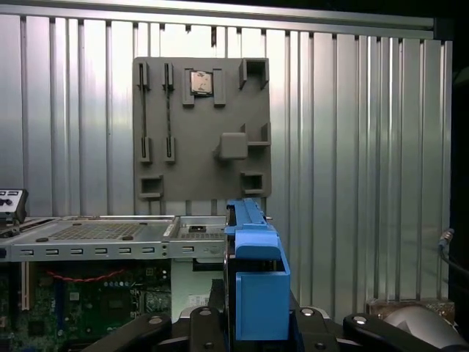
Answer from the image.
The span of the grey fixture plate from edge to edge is 206mm.
